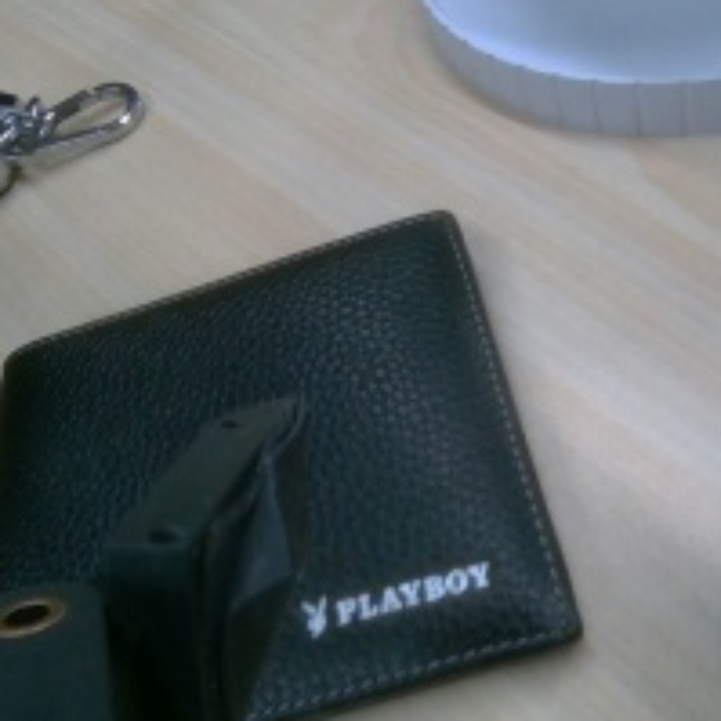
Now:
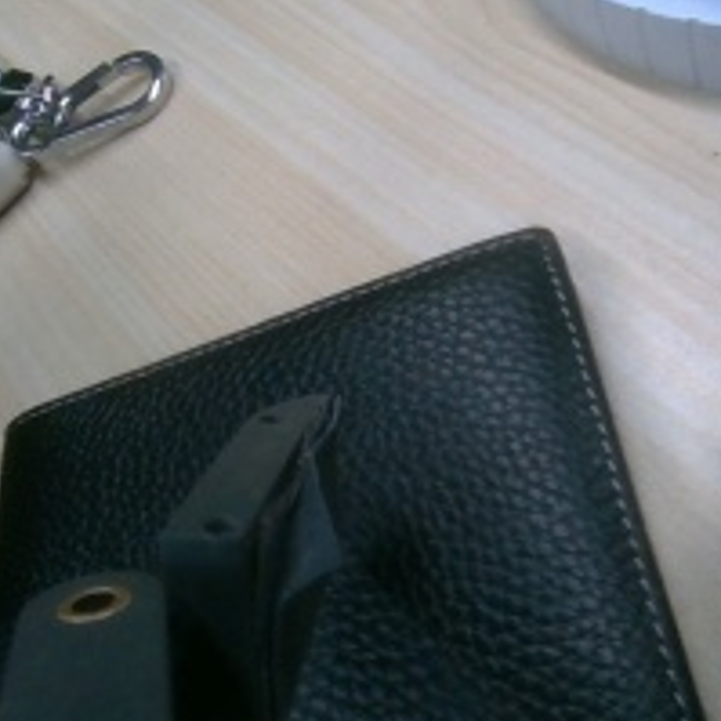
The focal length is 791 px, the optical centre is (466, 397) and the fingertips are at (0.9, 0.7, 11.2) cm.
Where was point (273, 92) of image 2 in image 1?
[233, 119]
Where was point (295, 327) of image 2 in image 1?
[243, 284]
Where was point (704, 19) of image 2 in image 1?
[563, 74]
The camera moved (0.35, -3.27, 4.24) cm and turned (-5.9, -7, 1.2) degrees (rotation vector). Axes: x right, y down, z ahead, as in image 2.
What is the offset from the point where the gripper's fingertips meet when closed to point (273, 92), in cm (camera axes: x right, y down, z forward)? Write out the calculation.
Same point in image 1: (233, 119)
Lens distortion: small
Corrected for the turn = (233, 119) rotated by (5.9, 7, -1.2) degrees = (321, 37)
Shift in y = 37 - 92 = -55 px
Pixels from centre = 37 - 397 = -360 px
Depth = (focal length * move down - pixels from centre * move ahead) / shift = (791 * (-3.27) - (-360) * 4.24) / (-55) = (-2586.57 - (-1526.4)) / (-55) = -1060.17 / (-55) = 19.3 cm
Right of the camera = (x - centre x) * depth / focal length = (273 - 466) * 19.3 / 791 = -4.7 cm
Down from the camera = (y - centre y) * depth / focal length = (92 - 397) * 19.3 / 791 = -7.4 cm
From the fingertips = (right, down, depth) - fingertips = (-4.7, -7.4, 19.3) - (0.9, 0.7, 11.2) = (-5.6, -8.1, 8.1) cm
Between the fingers? no
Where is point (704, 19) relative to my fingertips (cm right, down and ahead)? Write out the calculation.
Same point in image 1: (563, 74)
Lens distortion: small
Corrected for the turn = (563, 74) rotated by (5.9, 7, -1.2) degrees = (662, -38)
Shift in y = -38 - 19 = -57 px
Pixels from centre = -38 - 397 = -435 px
Depth = (focal length * move down - pixels from centre * move ahead) / shift = (791 * (-3.27) - (-435) * 4.24) / (-57) = (-2586.57 - (-1844.4)) / (-57) = -742.17 / (-57) = 13.0 cm
Right of the camera = (x - centre x) * depth / focal length = (704 - 466) * 13.0 / 791 = 3.9 cm
Down from the camera = (y - centre y) * depth / focal length = (19 - 397) * 13.0 / 791 = -6.2 cm
From the fingertips = (right, down, depth) - fingertips = (3.9, -6.2, 13.0) - (0.9, 0.7, 11.2) = (3.0, -6.9, 1.8) cm
Between the fingers? no
